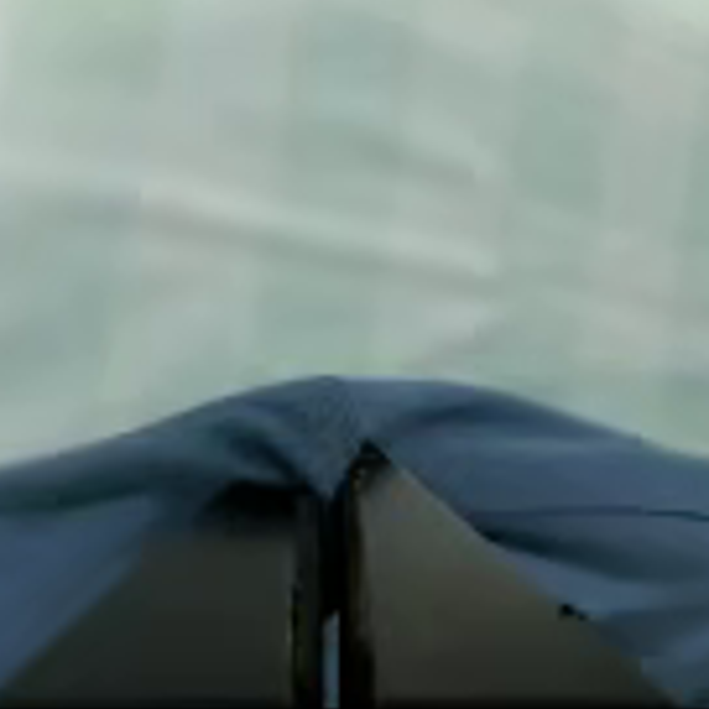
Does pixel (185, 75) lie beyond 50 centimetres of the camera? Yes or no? no
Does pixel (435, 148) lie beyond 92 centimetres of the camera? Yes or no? no
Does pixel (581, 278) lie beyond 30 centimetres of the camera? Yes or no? yes
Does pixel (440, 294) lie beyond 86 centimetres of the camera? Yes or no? no
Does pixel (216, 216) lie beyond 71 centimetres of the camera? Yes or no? no
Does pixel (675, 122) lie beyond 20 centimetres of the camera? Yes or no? yes
